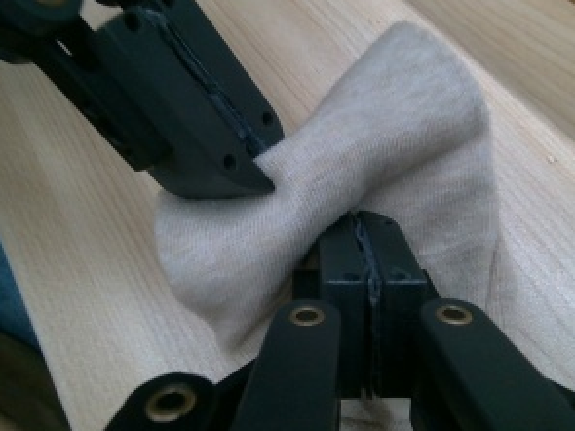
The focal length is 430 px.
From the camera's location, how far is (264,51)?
6.41 inches

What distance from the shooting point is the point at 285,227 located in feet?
0.279

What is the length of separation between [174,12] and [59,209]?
0.332ft

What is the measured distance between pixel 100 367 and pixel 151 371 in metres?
0.016

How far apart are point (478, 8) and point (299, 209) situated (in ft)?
0.411

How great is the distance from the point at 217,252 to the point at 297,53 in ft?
0.336

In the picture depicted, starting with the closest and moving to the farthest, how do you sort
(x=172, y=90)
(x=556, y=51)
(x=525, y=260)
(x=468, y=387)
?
(x=468, y=387), (x=172, y=90), (x=525, y=260), (x=556, y=51)

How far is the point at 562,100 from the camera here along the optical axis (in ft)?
0.438

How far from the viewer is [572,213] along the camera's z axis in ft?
0.390

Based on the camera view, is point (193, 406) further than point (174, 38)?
No

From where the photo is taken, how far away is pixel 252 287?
8.6cm

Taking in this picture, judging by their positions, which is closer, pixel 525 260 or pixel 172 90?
pixel 172 90

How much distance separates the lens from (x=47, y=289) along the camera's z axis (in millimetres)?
139

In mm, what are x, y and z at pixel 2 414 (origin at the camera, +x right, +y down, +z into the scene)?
(-110, 77, 171)

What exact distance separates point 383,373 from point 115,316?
0.094 metres

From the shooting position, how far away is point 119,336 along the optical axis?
129 millimetres

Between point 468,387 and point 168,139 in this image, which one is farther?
point 168,139

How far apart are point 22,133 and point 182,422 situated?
0.523 feet

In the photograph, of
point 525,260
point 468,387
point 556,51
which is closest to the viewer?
point 468,387

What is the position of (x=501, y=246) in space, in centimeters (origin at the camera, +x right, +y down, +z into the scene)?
(6.2, 0.9, 11.9)

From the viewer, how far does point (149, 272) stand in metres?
0.135

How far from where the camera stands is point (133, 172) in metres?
0.151

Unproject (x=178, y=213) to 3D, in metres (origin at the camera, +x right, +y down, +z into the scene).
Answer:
(-0.022, 0.000, 0.089)
